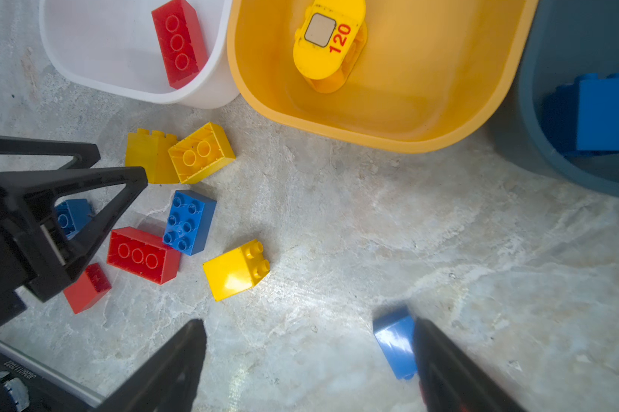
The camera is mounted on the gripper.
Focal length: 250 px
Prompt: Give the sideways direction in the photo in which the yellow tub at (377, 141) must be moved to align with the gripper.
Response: left

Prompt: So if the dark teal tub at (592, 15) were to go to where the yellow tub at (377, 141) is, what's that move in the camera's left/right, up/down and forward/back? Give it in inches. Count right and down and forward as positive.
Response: [-5.9, 3.3, -1.1]

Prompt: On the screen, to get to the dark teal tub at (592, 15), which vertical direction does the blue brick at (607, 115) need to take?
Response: up

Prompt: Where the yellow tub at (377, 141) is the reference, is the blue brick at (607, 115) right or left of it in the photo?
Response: right

